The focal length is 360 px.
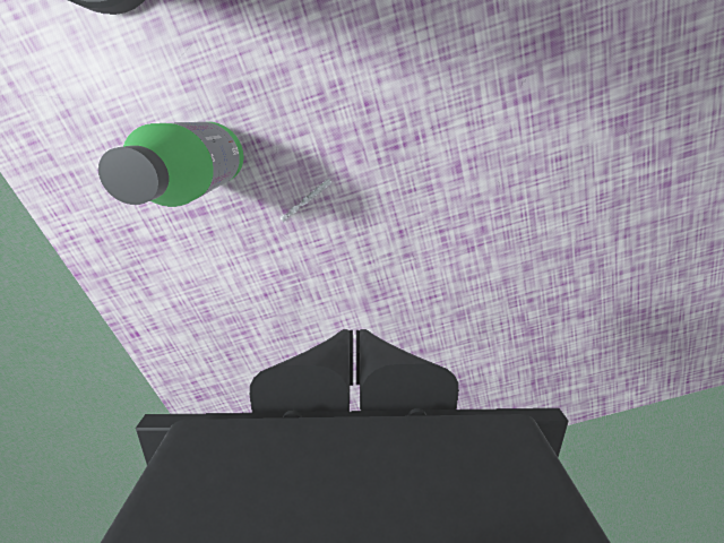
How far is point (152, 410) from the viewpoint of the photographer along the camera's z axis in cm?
149.3

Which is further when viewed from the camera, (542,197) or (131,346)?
(131,346)

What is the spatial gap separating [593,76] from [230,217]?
344 millimetres

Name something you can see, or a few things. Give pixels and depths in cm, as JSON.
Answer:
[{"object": "bottle", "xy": [171, 163], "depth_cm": 20.6}]

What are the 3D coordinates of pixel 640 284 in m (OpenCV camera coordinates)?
(0.304, 0.014, 0.389)

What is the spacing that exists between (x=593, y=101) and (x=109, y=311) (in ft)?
1.657

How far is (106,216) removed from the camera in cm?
33.1

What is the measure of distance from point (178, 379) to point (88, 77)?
304mm

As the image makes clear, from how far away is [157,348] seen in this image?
0.390 meters

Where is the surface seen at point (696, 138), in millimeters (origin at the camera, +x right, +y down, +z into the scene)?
(309, -123, 331)

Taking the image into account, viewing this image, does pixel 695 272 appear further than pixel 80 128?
Yes

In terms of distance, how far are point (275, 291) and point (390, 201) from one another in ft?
0.488

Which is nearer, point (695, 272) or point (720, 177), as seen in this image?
point (720, 177)

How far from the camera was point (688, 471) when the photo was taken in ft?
5.987

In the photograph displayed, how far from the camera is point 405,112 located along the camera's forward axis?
0.309 m

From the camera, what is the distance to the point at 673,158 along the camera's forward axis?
33.7 centimetres

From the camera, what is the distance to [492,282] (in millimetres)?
379

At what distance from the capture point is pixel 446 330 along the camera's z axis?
400 mm
